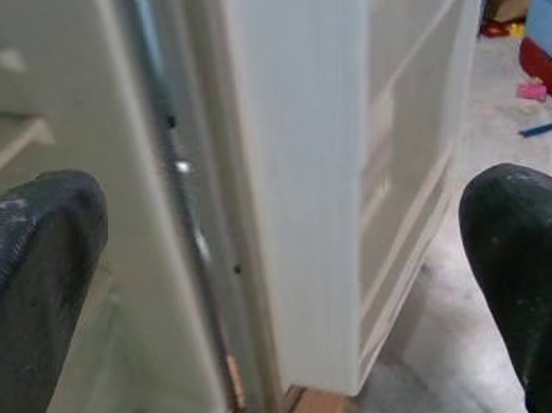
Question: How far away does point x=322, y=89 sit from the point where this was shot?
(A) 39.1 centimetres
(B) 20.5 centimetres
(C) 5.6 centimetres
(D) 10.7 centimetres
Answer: A

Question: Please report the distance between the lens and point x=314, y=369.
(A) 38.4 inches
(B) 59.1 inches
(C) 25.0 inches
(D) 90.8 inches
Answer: C

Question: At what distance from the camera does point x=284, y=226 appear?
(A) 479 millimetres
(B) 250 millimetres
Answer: A

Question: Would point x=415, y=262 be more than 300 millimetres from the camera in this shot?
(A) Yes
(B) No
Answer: A

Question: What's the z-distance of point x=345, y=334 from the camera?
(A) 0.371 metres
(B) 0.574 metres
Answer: B

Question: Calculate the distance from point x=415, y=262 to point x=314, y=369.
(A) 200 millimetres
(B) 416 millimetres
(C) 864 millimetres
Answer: A

